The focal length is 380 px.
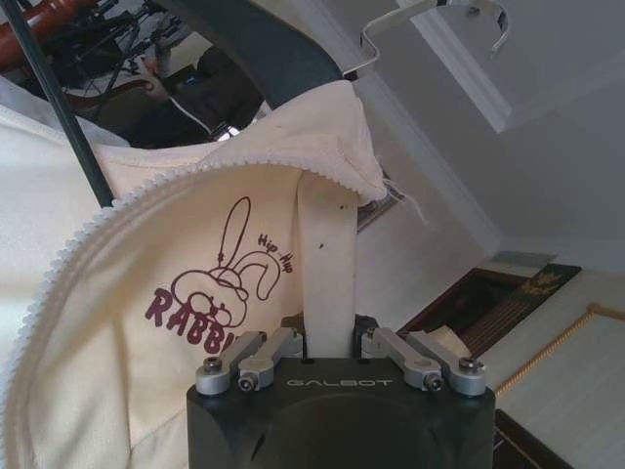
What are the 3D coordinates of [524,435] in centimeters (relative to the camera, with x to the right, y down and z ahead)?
(93.3, 85.3, 162.7)

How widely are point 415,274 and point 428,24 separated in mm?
2083

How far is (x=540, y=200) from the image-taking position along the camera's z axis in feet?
9.150

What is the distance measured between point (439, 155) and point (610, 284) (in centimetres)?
182.9

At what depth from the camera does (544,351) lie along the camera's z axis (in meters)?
2.068

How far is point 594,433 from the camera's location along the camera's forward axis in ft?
4.950

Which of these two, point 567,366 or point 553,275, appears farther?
point 553,275

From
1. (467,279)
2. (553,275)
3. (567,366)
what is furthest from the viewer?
(467,279)

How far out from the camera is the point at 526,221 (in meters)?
3.121

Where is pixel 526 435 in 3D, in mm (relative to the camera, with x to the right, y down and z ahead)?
(937, 850, 1621)

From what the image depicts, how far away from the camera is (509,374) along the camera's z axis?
6.921 feet

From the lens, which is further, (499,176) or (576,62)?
(499,176)

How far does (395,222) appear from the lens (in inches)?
141.93

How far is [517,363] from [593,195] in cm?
113.7

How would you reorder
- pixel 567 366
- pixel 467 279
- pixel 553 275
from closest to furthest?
pixel 567 366 → pixel 553 275 → pixel 467 279

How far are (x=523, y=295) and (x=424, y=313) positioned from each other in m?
1.057

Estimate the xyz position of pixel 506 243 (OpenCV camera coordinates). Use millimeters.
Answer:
(1846, 63, 3542)

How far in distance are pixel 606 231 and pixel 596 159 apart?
0.584 meters

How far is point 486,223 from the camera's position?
3.652m

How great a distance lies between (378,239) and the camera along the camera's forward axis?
359.9cm

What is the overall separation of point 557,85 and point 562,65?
5.26 inches

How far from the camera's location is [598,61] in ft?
6.118

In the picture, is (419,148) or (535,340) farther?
(419,148)
